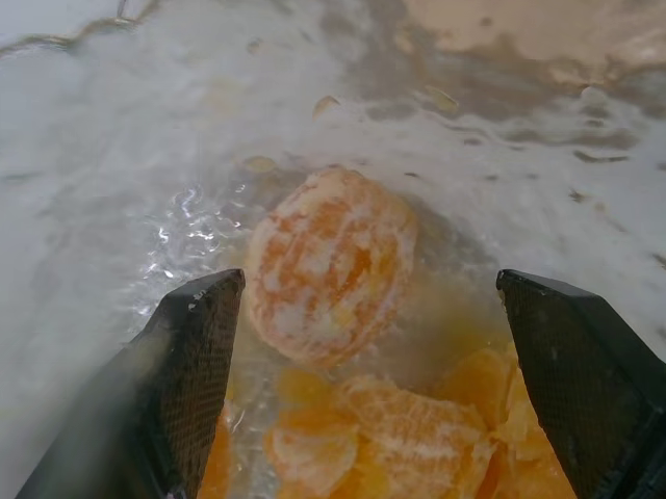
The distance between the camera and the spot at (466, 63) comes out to 127 mm.
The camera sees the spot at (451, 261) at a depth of 119 mm.
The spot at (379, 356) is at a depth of 111 mm.
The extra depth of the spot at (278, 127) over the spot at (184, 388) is 64 mm.
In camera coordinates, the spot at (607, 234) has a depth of 113 mm.
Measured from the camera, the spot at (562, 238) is 115 mm away.
